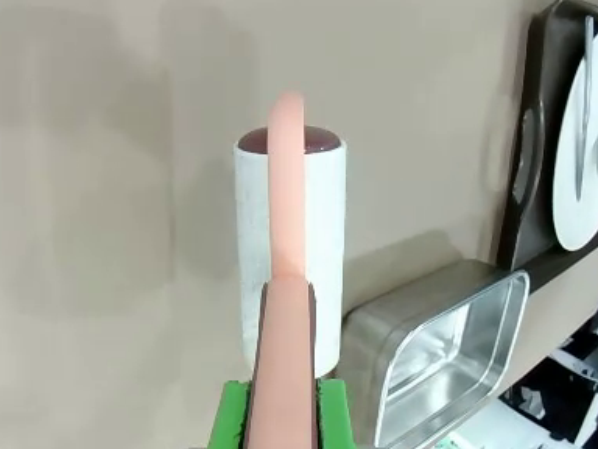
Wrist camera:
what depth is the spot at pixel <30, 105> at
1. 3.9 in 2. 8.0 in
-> 2. 8.0 in
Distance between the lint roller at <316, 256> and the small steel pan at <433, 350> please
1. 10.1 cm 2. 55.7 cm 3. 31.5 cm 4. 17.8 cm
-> 3. 31.5 cm
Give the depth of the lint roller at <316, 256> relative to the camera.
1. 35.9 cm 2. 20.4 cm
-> 2. 20.4 cm
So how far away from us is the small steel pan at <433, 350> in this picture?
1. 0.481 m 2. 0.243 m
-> 1. 0.481 m
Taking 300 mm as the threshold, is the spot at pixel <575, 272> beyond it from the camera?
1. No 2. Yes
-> 2. Yes
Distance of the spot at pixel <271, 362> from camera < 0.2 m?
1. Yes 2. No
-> 1. Yes
